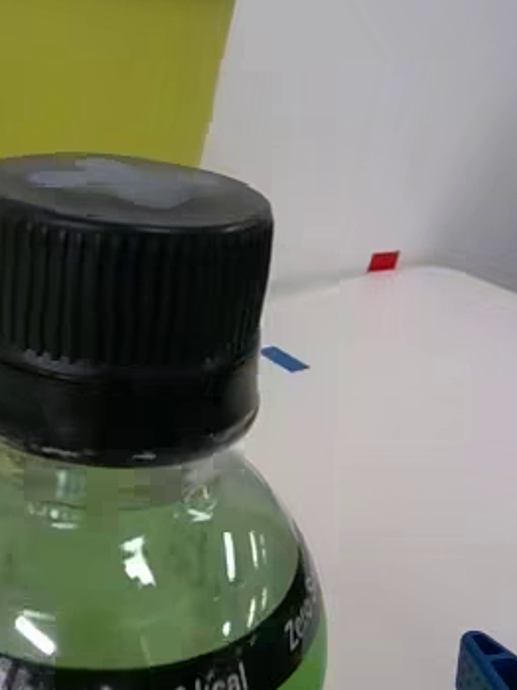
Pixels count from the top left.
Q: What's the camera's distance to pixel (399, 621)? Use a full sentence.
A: From the viewpoint of this photo, pixel (399, 621) is 325 mm away.
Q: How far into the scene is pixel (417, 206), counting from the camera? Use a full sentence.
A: The estimated depth of pixel (417, 206) from the camera is 769 mm.
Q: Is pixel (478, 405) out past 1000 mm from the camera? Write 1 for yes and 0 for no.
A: 0
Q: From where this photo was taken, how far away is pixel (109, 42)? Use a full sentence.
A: In camera coordinates, pixel (109, 42) has a depth of 268 mm.
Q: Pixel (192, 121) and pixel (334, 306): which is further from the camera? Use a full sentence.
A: In terms of distance to the camera, between pixel (192, 121) and pixel (334, 306) the larger belongs to pixel (334, 306).
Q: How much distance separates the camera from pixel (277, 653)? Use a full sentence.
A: In camera coordinates, pixel (277, 653) has a depth of 90 mm.
